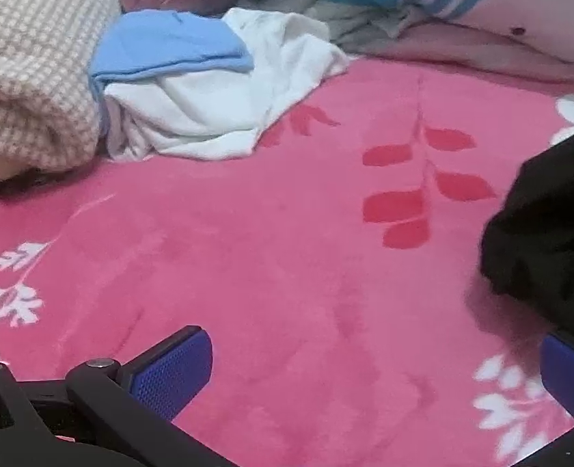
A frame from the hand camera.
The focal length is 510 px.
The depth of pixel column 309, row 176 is 40.0 cm.
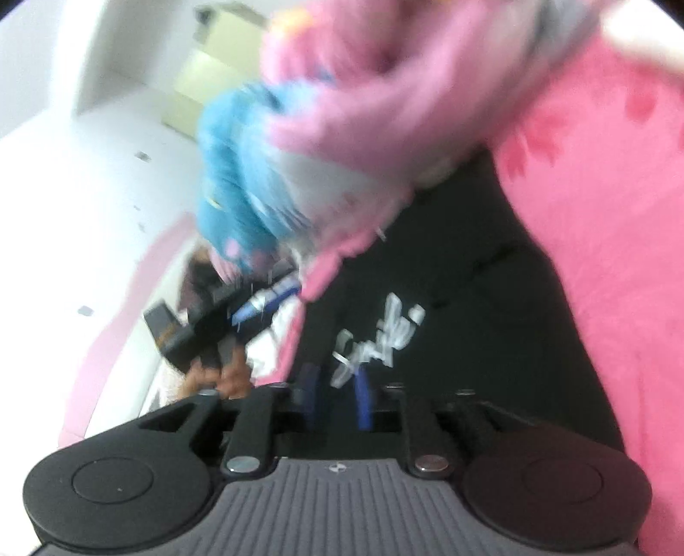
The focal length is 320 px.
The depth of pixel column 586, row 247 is 19.8 cm.
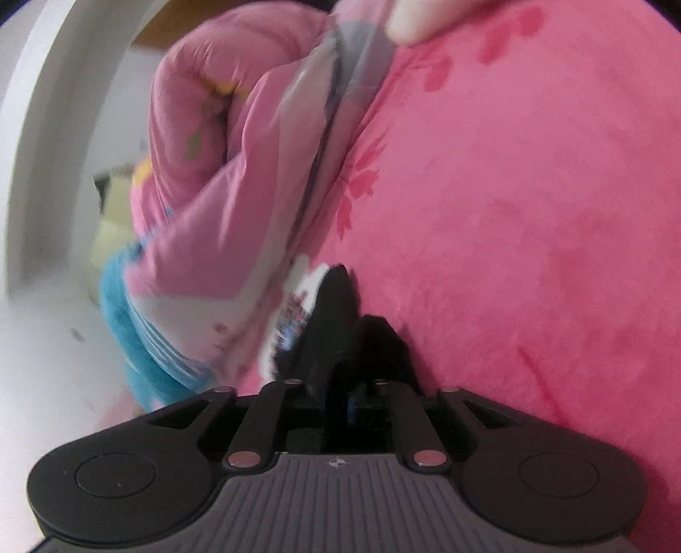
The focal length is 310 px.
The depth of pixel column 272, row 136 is 31.6 cm.
